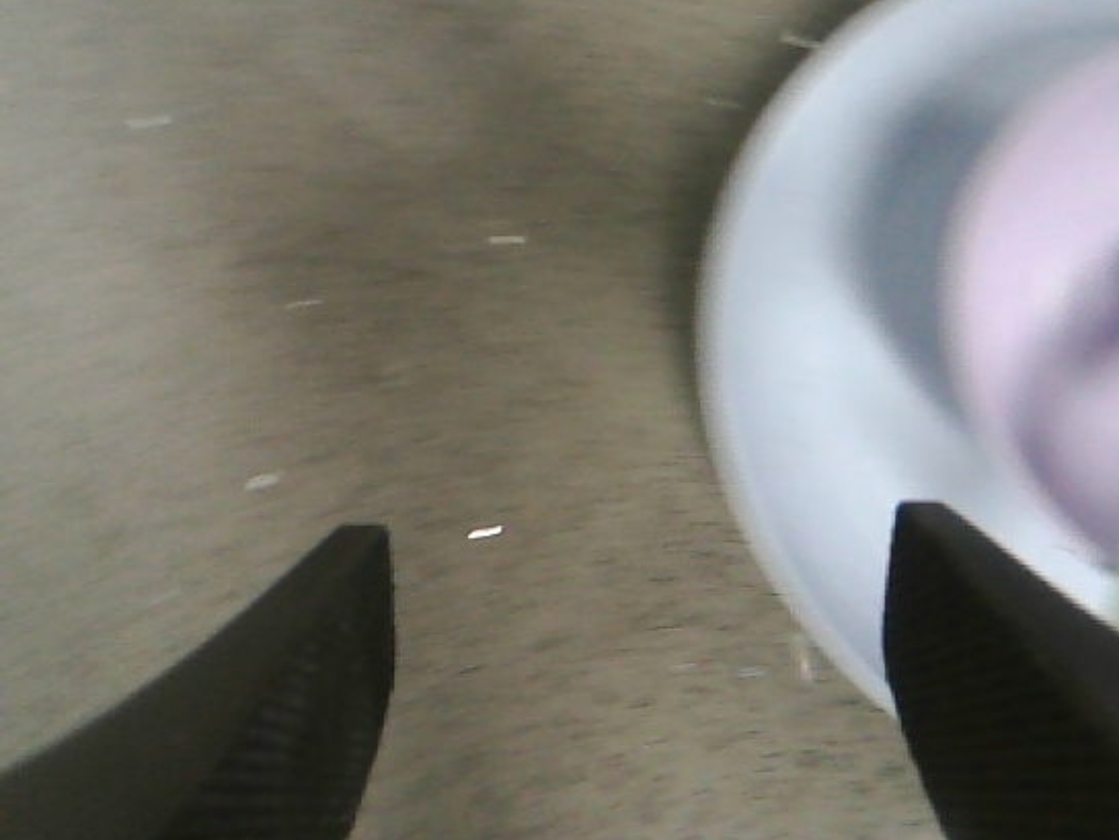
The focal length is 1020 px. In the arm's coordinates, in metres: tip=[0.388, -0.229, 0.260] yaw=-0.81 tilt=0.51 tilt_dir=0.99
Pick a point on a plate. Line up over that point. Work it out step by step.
Plate: pixel (832, 413)
Spot straight below the gripper: (697, 501)
Offset right in the image ≈ 0.038 m
Offset up in the image ≈ 0.026 m
Image right, in the arm's axes = (cos(yaw), sin(yaw)) = (cos(-0.81), sin(-0.81)) = (0.689, -0.724)
Image up, in the arm's axes = (-sin(yaw), cos(yaw)) = (0.724, 0.689)
Move = offset right * image right + offset up * image up = 0.038 * (0.689, -0.724) + 0.026 * (0.724, 0.689) = (0.045, -0.010) m
New position = tip + move = (0.388, -0.229) + (0.045, -0.010) = (0.433, -0.239) m
Length of the move = sqrt(0.045^2 + (-0.010)^2) = 0.046 m
Lined up to begin with (within 0.02 m)? 0.046 >= 0.02, so no
